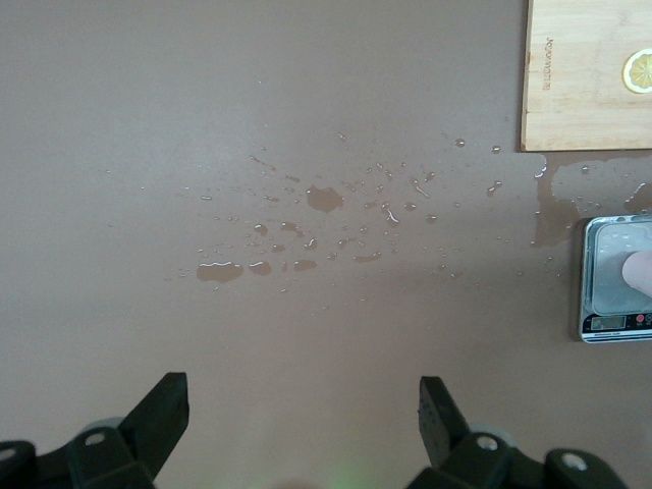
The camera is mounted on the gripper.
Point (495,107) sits 0.579 m from the camera.
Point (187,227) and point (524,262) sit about 0.529 m from each other.
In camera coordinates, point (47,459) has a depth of 0.103 m.
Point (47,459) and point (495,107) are 0.631 m apart.
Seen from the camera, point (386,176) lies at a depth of 0.596 m.
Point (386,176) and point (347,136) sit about 0.084 m from each other.
